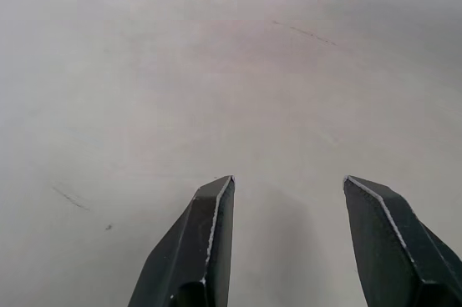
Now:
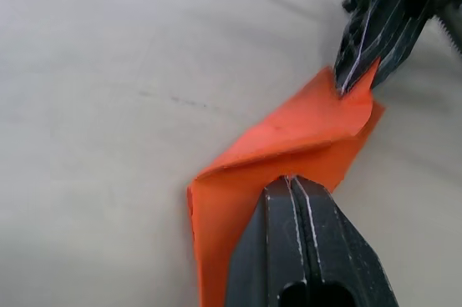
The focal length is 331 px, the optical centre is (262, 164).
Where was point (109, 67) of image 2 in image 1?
[263, 5]
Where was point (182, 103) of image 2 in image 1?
[308, 31]
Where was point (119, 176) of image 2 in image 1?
[268, 65]
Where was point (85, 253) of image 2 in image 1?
[249, 98]
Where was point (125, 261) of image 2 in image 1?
[270, 106]
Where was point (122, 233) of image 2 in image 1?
[268, 93]
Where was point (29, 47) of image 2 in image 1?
out of view
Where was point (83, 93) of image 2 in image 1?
[248, 19]
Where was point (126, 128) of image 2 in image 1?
[272, 41]
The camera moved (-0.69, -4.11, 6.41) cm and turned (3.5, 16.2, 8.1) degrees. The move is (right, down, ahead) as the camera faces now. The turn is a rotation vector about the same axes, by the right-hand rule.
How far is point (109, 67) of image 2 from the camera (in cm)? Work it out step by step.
In image 1: (263, 5)
Lens distortion: small
Corrected for the turn = (263, 5) rotated by (-3.5, -16.2, -8.1) degrees = (146, 30)
Shift in x = 146 − 109 = 37 px
Pixels from centre = 146 − 262 = -116 px
Depth = (focal length × move right − pixels from centre × move ahead) / shift = (331 × (-0.69) − (-116) × 6.41) / 37 = (-228.39 − (-743.56)) / 37 = 515.17 / 37 = 13.9 cm
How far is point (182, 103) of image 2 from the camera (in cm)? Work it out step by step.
In image 1: (308, 31)
Lens distortion: small
Corrected for the turn = (308, 31) rotated by (-3.5, -16.2, -8.1) degrees = (196, 55)
Shift in y = 55 − 103 = -48 px
Pixels from centre = 55 − 164 = -109 px
Depth = (focal length × move down − pixels from centre × move ahead) / shift = (331 × (-4.11) − (-109) × 6.41) / (-48) = (-1360.41 − (-698.69)) / (-48) = -661.72 / (-48) = 13.8 cm
